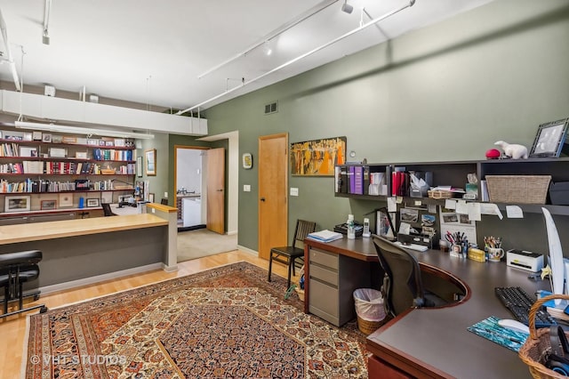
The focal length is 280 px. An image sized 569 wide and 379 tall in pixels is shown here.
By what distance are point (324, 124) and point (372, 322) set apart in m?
2.39

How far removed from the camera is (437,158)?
2.64 meters

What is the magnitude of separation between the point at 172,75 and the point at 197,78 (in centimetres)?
36

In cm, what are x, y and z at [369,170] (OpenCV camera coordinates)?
(89, -20, 289)

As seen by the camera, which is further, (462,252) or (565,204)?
(462,252)

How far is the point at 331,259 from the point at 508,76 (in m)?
2.12

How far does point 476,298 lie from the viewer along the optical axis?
4.94ft

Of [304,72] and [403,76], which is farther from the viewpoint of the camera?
[304,72]

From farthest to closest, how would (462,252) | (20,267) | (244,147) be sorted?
(244,147)
(20,267)
(462,252)

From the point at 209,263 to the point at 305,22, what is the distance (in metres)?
3.57

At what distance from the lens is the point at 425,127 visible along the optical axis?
107 inches

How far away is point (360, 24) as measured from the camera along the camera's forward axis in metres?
2.56

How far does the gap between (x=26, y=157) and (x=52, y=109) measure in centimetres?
196

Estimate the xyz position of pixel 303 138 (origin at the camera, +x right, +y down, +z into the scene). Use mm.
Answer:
(272, -729, 3930)

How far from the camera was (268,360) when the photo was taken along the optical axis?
213cm

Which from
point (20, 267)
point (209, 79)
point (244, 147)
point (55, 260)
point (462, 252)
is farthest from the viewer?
point (244, 147)

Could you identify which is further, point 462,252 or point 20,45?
point 20,45

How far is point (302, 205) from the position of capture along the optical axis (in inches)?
157

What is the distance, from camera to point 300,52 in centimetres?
332

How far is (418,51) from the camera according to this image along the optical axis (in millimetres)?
2742

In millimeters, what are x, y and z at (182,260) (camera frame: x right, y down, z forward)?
(-1670, 1160, 4523)

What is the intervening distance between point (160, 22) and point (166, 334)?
117 inches

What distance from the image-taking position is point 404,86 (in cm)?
285
